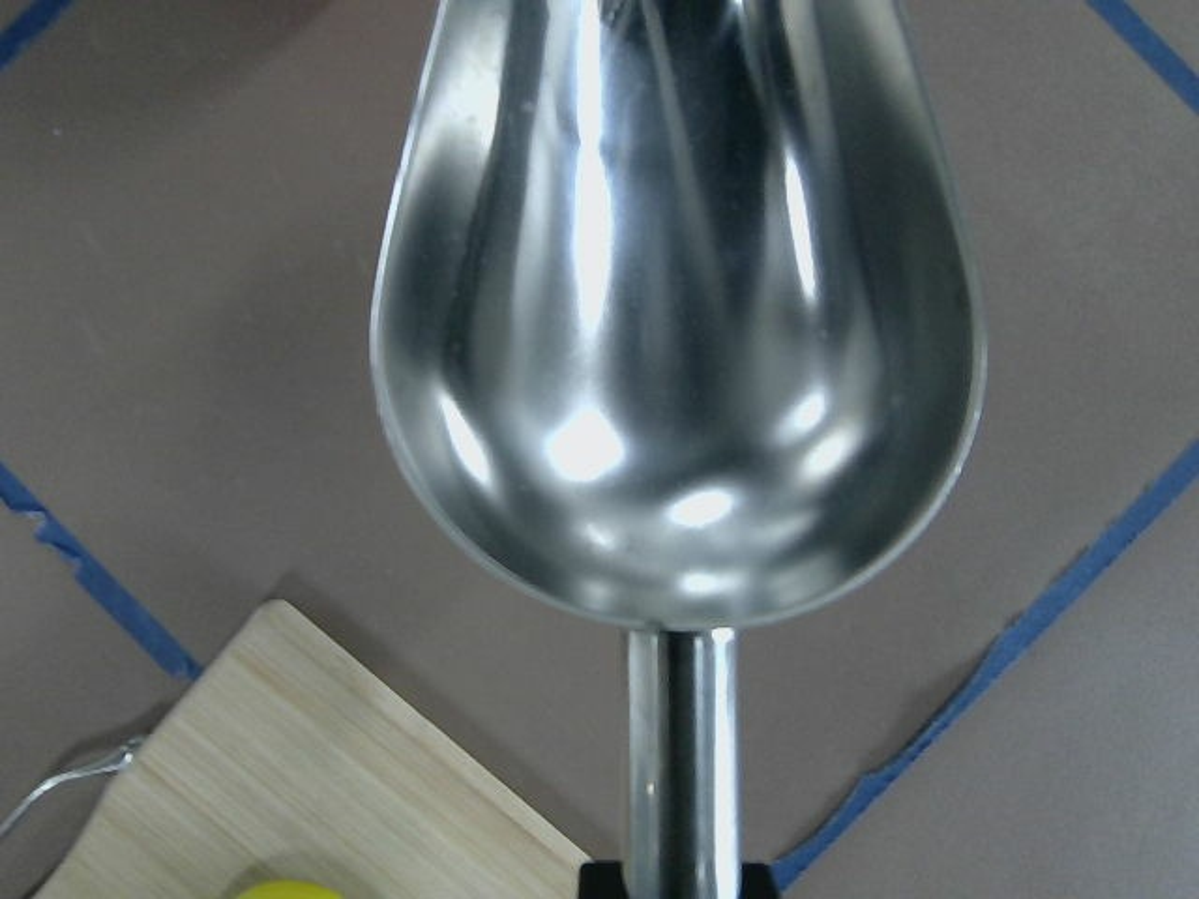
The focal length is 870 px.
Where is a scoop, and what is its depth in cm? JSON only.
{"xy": [677, 326], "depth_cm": 14.5}
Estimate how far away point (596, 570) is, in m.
0.132
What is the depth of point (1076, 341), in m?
0.307
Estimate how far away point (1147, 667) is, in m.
0.306
